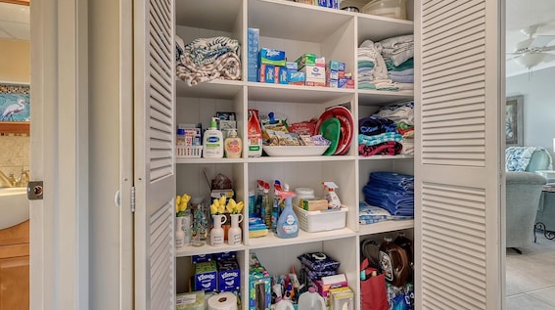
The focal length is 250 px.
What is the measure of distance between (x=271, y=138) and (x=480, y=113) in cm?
96

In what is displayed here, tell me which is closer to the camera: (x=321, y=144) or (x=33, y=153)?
(x=33, y=153)

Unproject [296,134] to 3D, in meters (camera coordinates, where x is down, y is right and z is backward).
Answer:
(-0.12, 0.11, -1.47)

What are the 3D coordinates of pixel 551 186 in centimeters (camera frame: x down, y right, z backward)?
(15, 132, -119)

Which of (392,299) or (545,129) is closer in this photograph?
(545,129)

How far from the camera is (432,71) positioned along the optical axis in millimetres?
1284

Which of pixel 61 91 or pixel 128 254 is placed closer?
pixel 128 254

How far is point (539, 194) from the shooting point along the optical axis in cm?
118

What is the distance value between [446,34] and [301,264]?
1.52 m

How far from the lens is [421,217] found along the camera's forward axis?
1.38 m

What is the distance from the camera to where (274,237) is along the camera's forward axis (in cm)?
133

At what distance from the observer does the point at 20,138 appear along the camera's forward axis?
4.78 ft

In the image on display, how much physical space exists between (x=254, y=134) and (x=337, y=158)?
0.45 meters

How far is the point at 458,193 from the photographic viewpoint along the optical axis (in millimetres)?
1181

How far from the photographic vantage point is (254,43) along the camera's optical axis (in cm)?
125

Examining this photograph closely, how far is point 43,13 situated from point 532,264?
7.41 ft

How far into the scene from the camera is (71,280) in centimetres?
93

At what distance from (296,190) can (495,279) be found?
3.18 feet

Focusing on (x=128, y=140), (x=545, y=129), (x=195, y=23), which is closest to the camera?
(x=128, y=140)

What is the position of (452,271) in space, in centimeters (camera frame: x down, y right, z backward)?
(56, 84, -122)

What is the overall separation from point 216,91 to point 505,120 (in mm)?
1320

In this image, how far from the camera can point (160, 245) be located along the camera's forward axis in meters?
0.85

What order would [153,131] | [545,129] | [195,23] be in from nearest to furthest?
[153,131] → [545,129] → [195,23]
